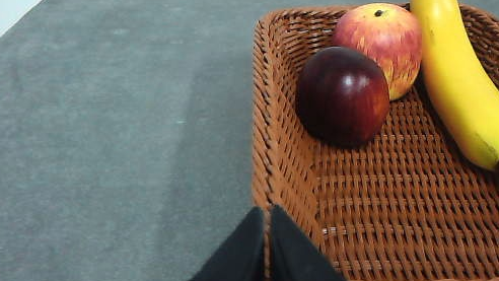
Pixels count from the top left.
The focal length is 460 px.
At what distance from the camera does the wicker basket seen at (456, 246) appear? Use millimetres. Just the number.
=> 251
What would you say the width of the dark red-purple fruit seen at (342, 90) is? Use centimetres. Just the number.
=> 6.4
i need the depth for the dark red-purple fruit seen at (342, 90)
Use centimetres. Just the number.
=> 29.3
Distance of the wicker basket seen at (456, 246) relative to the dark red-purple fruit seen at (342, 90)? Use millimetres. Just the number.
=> 110
